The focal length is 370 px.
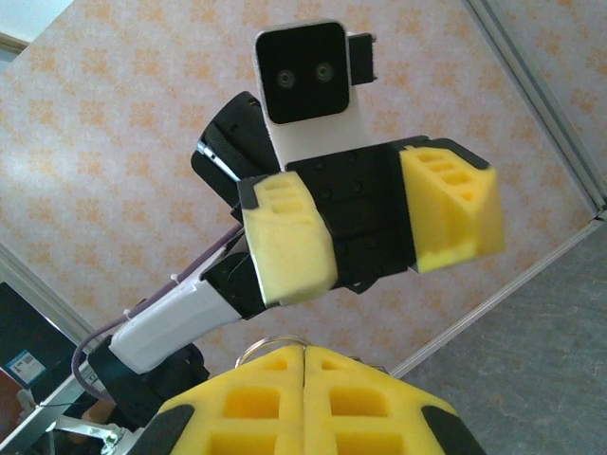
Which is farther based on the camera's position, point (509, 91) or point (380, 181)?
point (509, 91)

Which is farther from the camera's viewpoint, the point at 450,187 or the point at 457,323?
the point at 457,323

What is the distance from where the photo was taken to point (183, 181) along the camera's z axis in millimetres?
731

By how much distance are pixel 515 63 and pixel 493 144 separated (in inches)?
5.95

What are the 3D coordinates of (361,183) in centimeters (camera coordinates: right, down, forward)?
(2.7, -2.0, 18.4)

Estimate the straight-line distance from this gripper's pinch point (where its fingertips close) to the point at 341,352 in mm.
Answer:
786

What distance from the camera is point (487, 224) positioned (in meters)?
0.123

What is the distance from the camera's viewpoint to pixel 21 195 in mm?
724

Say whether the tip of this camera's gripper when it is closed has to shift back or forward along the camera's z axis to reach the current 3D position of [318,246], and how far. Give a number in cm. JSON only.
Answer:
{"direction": "forward", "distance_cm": 2.0}

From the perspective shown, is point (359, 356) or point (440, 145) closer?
point (440, 145)

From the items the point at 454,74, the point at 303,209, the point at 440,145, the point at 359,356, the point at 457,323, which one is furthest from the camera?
the point at 359,356

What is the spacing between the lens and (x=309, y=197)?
0.447 feet

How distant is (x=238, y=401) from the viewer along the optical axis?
0.233ft

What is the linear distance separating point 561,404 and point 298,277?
0.559 meters

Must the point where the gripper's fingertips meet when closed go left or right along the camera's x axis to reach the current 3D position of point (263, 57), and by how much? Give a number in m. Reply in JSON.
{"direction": "left", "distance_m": 0.020}

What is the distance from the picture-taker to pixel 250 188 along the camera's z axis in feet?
0.485

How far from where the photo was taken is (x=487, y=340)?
66.6cm

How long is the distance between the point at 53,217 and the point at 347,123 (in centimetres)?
76.3

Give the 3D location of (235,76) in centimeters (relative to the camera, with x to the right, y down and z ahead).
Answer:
(-13.4, -27.7, 69.2)

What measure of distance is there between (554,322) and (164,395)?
59.5 centimetres

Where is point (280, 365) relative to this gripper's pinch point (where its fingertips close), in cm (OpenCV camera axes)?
(-0.6, -0.5, -1.3)

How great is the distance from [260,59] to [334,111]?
0.042m

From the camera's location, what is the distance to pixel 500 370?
600mm

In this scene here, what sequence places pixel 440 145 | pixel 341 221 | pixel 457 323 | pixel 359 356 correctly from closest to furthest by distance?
1. pixel 440 145
2. pixel 341 221
3. pixel 457 323
4. pixel 359 356

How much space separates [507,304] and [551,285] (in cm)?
8.1

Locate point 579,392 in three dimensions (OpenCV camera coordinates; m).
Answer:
(0.364, 0.226, 0.492)

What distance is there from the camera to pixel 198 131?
711mm
